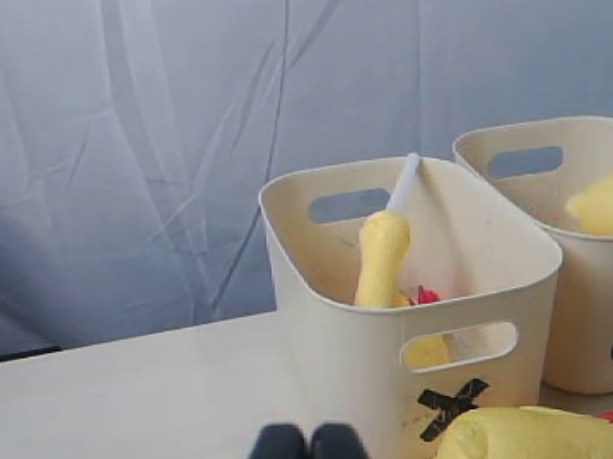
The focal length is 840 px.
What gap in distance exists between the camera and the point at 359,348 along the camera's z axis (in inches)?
20.64

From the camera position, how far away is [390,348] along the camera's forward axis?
51.8 centimetres

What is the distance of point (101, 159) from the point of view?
33.39 inches

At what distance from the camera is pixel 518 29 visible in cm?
87.6

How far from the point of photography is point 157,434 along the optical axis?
0.64 metres

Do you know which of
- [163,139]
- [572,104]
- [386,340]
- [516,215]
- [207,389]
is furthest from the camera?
[572,104]

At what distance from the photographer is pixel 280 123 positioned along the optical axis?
0.86 meters

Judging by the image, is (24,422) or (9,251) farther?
(9,251)

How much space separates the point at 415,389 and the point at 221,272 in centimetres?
43.1

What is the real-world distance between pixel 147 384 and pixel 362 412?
223mm

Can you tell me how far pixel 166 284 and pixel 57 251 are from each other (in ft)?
0.40

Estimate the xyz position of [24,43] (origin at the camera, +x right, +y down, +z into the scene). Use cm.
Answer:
(-25.8, -17.0, 78.1)

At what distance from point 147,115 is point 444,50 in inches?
12.08

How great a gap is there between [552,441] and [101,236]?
1.791 feet

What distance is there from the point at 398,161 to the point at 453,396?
0.830 feet

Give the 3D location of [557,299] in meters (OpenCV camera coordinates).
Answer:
(0.184, 0.051, 0.617)

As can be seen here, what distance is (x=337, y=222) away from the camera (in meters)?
0.74

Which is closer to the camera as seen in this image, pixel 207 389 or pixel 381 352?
pixel 381 352

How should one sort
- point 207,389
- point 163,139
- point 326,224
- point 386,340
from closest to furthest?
point 386,340, point 207,389, point 326,224, point 163,139

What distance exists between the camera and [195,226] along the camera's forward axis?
901 millimetres

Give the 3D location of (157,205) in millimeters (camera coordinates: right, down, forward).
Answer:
(-156, -25, 882)

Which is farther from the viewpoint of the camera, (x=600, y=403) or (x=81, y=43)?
(x=81, y=43)

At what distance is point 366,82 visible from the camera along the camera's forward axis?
33.90 inches
